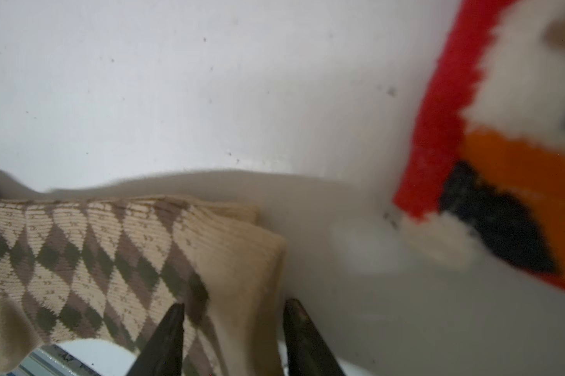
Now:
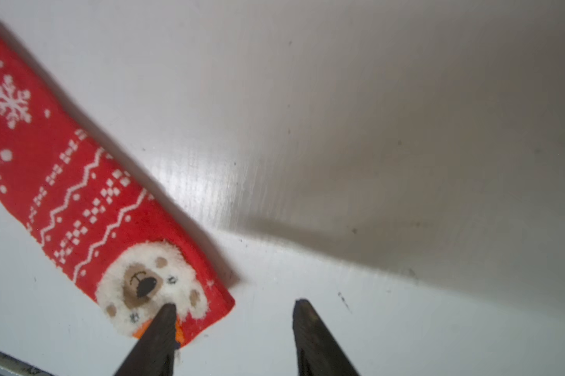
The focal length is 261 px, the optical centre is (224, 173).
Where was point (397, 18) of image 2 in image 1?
out of view
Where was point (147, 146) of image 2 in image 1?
[110, 51]
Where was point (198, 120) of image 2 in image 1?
out of view
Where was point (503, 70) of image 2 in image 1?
out of view
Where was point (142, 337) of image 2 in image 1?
on the gripper
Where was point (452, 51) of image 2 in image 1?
out of view
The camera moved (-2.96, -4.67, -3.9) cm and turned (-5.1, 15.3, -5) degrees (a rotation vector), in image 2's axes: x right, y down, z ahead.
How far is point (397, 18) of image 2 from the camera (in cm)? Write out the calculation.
In image 1: out of view, so can't triangulate
Depth by eye ~ 8.8 cm
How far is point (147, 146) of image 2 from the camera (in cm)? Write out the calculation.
In image 1: (110, 51)
Lens distortion: small, but non-square pixels can throw off triangulation
Depth by eye ~ 12.2 cm
